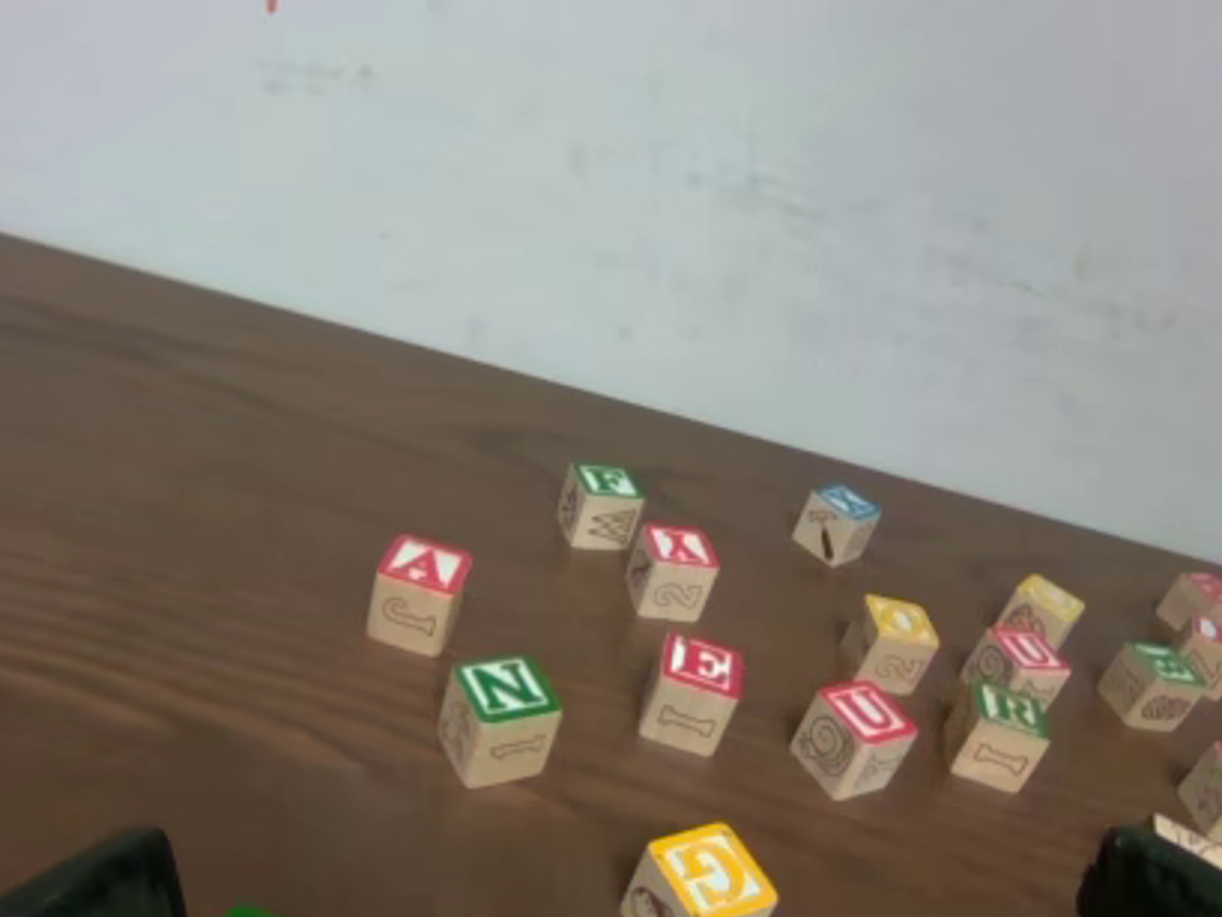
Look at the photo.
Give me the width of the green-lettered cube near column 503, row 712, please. 40 millimeters
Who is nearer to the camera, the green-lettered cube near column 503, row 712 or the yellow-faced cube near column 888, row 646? The green-lettered cube
